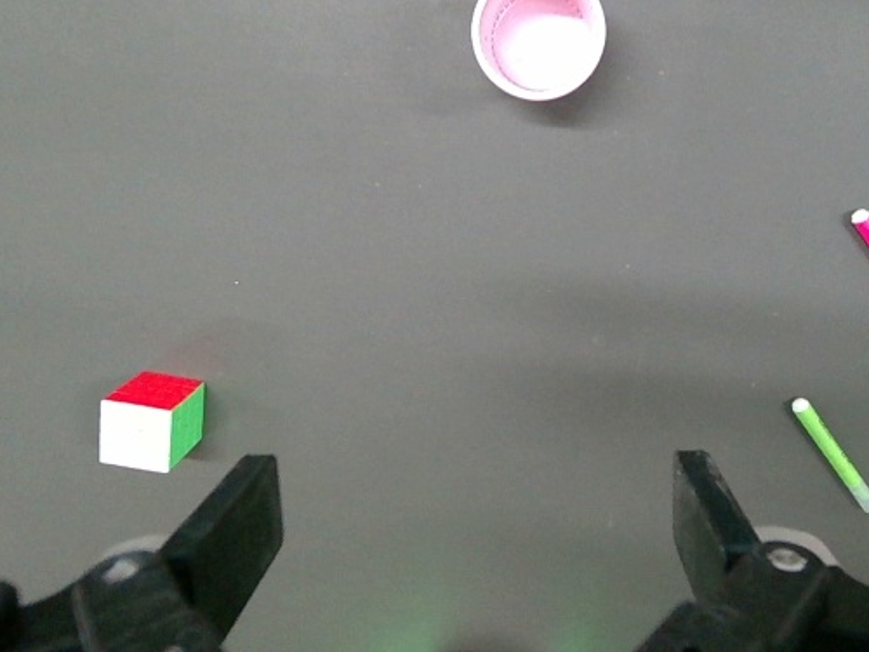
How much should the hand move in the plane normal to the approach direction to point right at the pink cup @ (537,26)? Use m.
You'd move 0.023 m to the right and 0.200 m up.
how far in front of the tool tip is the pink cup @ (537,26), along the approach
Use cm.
Estimated 39.0 cm.
